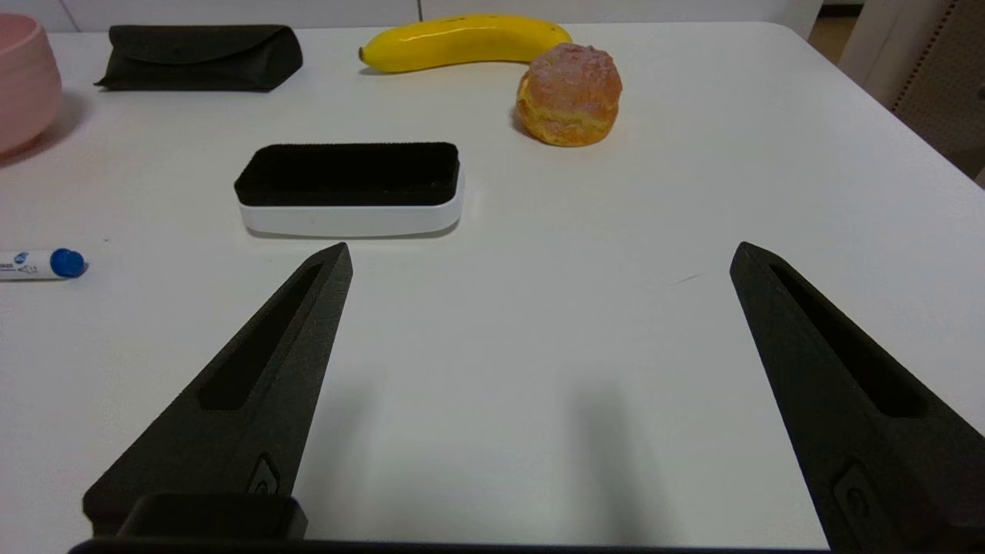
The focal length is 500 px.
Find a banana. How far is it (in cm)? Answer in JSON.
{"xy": [473, 37], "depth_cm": 46.0}
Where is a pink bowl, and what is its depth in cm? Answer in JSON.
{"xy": [28, 70], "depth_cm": 34.2}
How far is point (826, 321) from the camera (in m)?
0.09
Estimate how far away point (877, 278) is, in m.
0.26
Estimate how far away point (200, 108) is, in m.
0.43
